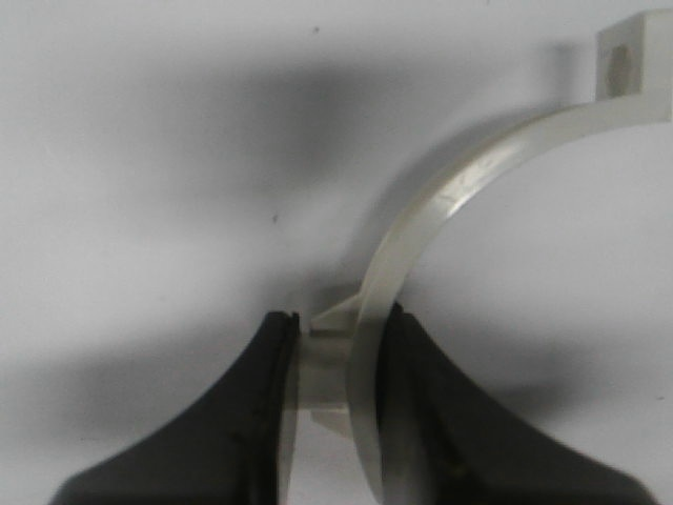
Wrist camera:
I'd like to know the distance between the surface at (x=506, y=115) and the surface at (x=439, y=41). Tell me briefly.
distance from the surface at (x=506, y=115) to the surface at (x=439, y=41) is roughly 0.026 metres
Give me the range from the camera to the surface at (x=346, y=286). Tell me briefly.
The camera is separated from the surface at (x=346, y=286) by 0.138 metres.
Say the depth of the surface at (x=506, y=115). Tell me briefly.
The surface at (x=506, y=115) lies at roughly 0.137 metres from the camera.
